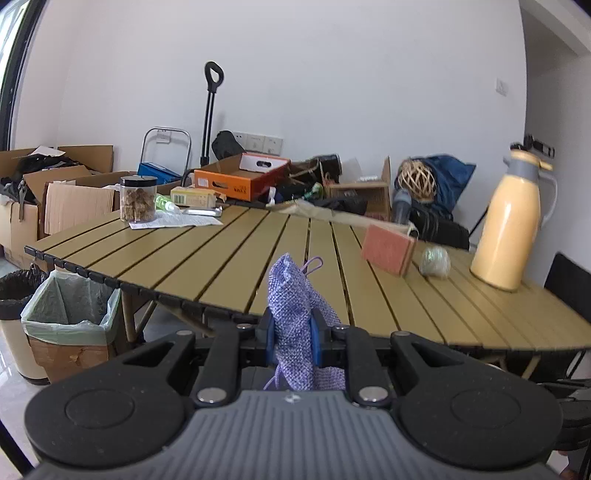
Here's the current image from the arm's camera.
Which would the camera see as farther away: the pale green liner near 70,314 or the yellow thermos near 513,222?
pale green liner
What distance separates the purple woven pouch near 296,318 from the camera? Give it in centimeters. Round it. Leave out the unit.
13
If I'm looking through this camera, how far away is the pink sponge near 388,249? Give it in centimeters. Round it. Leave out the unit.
49
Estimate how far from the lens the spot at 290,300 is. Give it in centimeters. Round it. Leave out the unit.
13
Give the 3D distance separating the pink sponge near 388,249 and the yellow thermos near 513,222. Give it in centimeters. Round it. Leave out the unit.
31
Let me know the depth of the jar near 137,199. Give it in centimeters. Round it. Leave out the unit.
51
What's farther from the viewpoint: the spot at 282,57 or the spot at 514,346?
spot at 282,57
